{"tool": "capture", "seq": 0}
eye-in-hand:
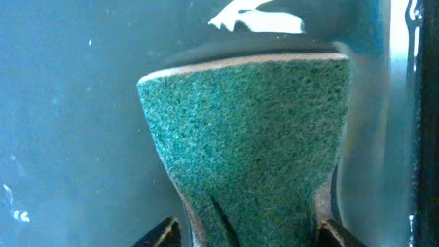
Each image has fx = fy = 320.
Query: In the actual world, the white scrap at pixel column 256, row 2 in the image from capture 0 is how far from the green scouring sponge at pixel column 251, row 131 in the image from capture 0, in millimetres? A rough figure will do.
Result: approximately 46 millimetres
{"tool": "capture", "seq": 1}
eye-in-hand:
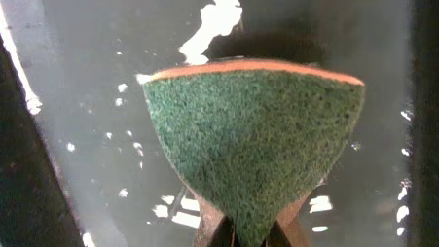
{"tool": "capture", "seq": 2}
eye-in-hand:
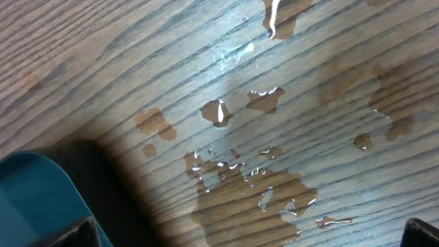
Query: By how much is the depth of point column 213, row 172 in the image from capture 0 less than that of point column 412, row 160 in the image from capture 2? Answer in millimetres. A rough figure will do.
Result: 89 millimetres
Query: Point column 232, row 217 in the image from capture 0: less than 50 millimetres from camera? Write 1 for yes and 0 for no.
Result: 0
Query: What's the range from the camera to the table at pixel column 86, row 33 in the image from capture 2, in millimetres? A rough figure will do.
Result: approximately 196 millimetres
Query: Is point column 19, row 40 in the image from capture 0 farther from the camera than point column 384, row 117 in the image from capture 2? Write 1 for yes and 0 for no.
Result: 0
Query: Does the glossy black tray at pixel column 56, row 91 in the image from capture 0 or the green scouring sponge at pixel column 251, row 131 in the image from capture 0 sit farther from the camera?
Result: the glossy black tray
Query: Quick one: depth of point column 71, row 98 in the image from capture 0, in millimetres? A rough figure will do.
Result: approximately 111 millimetres
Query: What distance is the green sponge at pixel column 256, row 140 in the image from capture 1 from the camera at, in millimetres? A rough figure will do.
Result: approximately 75 millimetres
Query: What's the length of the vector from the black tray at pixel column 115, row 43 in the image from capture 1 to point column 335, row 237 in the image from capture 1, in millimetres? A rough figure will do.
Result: approximately 140 millimetres
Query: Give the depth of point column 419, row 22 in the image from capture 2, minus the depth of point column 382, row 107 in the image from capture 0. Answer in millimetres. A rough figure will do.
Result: 52 millimetres
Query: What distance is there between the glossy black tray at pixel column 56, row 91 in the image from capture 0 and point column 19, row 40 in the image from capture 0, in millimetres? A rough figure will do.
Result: approximately 20 millimetres
